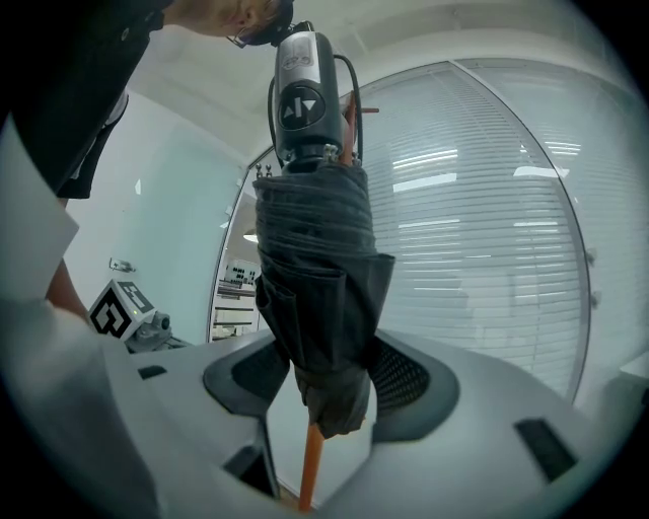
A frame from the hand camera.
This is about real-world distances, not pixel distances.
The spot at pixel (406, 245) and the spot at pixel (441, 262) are 93 mm apart.
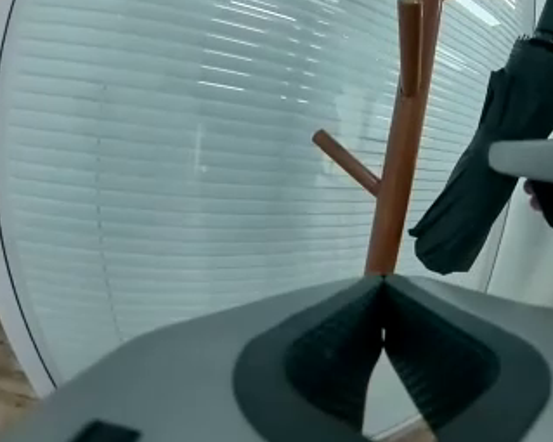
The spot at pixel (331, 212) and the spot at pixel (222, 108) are 232 mm apart.
